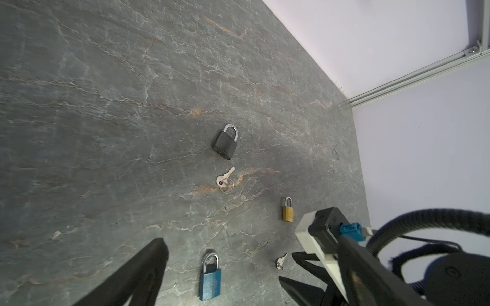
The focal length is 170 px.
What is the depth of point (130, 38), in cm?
20.6
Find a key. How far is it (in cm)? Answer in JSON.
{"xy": [222, 177], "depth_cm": 24.6}
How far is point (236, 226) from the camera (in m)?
0.25
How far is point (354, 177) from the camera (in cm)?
60.8
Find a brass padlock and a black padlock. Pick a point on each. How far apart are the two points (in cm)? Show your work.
Brass padlock: pixel (288, 212), depth ≈ 31.3 cm
Black padlock: pixel (223, 145), depth ≈ 24.9 cm
Offset in the image plane ≈ 15.5 cm
Depth offset = 31.3 − 24.9 = 6.4 cm
Straight-line distance = √(offset in the image plane² + depth offset²) = √(15.5² + 6.4²) = 16.8 cm
